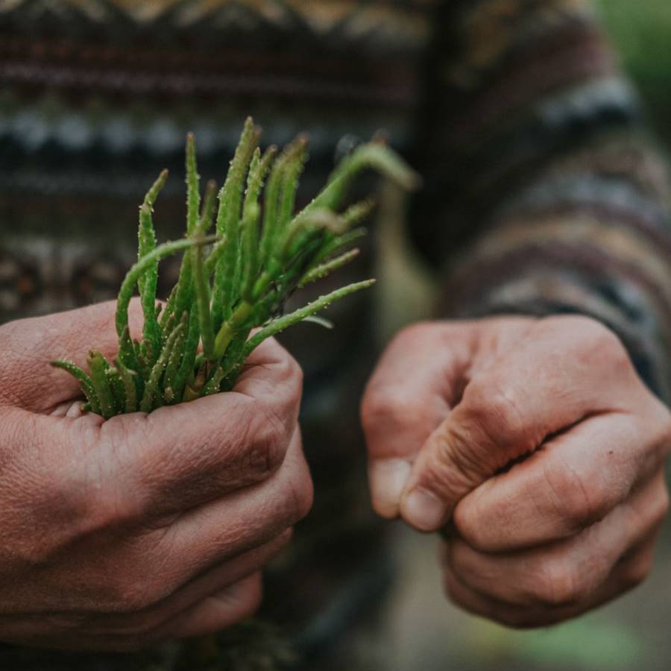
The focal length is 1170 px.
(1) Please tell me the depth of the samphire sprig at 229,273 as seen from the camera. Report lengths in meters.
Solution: 0.322
